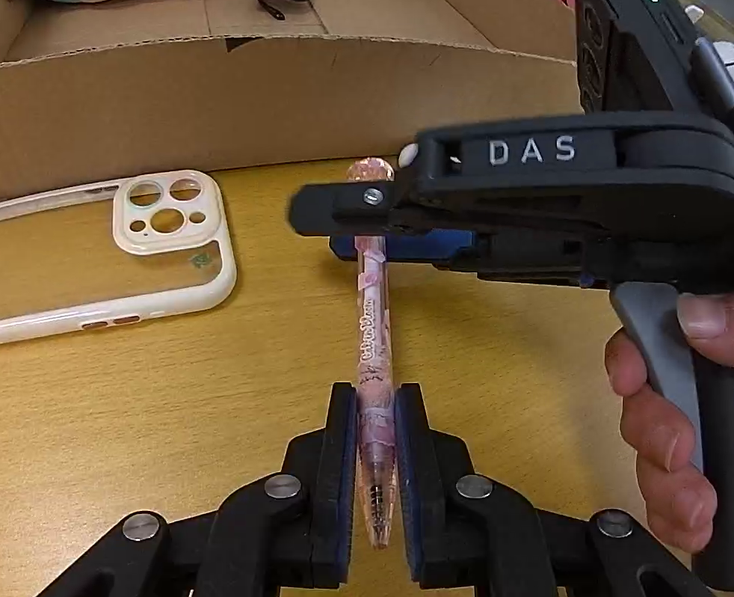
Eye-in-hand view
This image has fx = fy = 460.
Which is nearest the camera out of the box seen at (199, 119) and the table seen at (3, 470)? the table
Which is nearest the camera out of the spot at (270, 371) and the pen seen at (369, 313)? the pen seen at (369, 313)
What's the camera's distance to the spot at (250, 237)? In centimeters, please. 20.3 centimeters
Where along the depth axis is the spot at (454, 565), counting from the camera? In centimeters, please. 6.7 centimeters
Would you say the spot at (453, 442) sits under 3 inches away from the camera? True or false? false
